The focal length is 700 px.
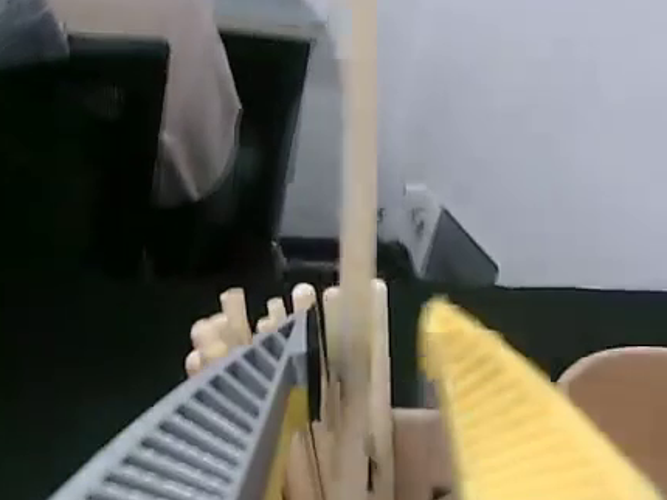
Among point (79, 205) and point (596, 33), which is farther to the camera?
point (596, 33)

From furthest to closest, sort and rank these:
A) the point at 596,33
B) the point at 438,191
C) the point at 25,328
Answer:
the point at 438,191 > the point at 596,33 > the point at 25,328

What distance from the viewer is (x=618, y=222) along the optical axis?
986mm

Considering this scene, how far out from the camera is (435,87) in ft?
4.675

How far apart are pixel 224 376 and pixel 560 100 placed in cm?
107.2

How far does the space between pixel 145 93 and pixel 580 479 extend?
437mm

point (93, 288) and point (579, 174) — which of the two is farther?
point (579, 174)

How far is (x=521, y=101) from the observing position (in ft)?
3.839

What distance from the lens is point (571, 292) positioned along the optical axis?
57.6 centimetres

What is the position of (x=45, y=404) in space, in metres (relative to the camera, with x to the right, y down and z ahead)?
(-0.152, 0.081, 0.388)

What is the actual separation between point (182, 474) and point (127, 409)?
0.323 metres

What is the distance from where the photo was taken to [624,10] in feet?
3.118

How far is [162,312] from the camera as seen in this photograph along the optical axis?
473 millimetres

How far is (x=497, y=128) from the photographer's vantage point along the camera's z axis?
4.066 ft

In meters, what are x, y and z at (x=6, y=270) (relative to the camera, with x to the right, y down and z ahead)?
(-0.219, 0.013, 0.486)

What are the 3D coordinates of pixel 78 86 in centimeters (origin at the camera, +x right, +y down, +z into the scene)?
(-15.6, -10.0, 43.4)

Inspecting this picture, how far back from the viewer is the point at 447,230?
140.1 centimetres

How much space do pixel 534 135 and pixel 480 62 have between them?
0.699 feet

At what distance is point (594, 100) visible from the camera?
1.011 meters

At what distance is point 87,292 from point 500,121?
0.918m

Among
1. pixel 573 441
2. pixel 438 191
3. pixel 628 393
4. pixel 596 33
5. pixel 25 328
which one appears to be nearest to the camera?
pixel 573 441

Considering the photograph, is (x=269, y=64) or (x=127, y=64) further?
(x=269, y=64)

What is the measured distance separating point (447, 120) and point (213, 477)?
136.1cm
